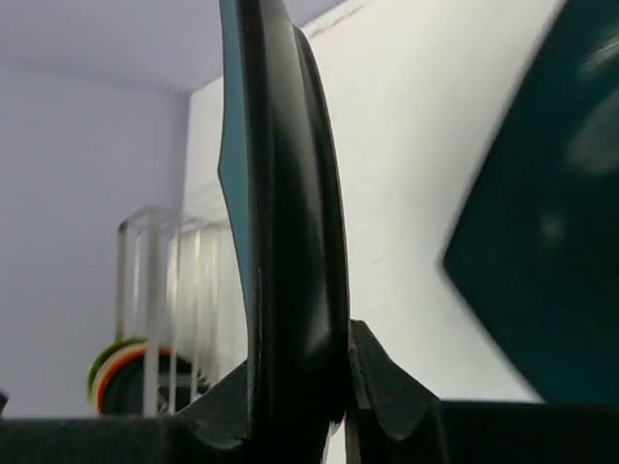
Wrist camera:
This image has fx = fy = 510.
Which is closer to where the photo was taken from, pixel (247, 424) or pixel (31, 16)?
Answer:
Pixel (247, 424)
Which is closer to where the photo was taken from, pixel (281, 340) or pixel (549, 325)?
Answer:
Pixel (281, 340)
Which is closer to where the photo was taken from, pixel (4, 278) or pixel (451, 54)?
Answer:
Pixel (451, 54)
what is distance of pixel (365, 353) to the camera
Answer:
About 10.9 cm
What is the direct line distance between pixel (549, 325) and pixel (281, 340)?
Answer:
About 18.4 cm
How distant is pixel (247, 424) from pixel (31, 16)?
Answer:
About 69.6 cm
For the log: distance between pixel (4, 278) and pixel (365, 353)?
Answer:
About 92.3 cm
